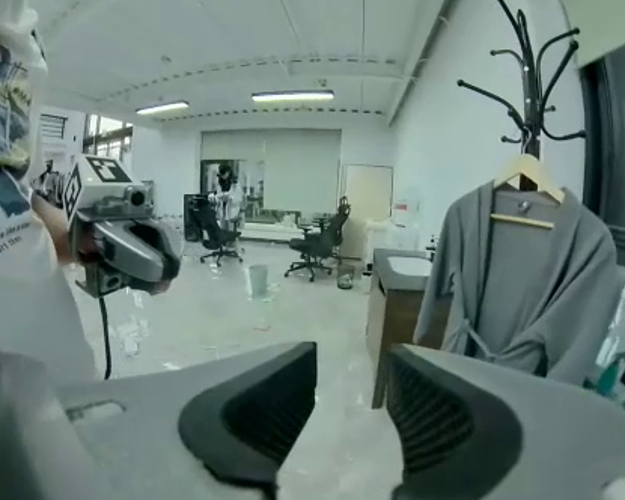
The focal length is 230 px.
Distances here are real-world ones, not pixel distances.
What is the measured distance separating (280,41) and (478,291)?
303.3 centimetres

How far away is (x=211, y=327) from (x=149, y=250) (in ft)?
6.599

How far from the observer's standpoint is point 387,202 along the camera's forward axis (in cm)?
395.9

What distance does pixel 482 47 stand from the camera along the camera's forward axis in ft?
2.598

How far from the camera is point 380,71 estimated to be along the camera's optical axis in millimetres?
2302

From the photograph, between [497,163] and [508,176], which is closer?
[508,176]

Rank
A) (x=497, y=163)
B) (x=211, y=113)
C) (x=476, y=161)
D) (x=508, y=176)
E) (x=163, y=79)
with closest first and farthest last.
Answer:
(x=508, y=176), (x=497, y=163), (x=476, y=161), (x=163, y=79), (x=211, y=113)

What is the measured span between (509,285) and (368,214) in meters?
3.744

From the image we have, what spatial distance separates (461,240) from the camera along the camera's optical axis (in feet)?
1.795

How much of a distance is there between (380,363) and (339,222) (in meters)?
2.393

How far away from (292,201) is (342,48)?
282.9 centimetres

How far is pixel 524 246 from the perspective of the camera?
14.46 inches

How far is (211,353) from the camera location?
1617mm

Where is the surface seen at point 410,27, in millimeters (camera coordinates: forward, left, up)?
(1490, -874, 2176)

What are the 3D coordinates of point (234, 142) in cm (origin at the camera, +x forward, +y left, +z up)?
(438.3, 167.7, 218.3)

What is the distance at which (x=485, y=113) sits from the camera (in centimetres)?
90.5

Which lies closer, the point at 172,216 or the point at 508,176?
the point at 508,176

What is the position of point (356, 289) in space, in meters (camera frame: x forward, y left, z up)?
(2.709, -0.520, -0.490)

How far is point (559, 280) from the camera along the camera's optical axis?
0.281 meters

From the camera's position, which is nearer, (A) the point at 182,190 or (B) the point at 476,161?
(B) the point at 476,161

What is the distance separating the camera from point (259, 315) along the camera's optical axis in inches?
85.70

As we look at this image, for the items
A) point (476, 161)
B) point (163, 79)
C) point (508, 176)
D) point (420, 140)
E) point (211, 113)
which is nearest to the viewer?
point (508, 176)

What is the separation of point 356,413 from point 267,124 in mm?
4699
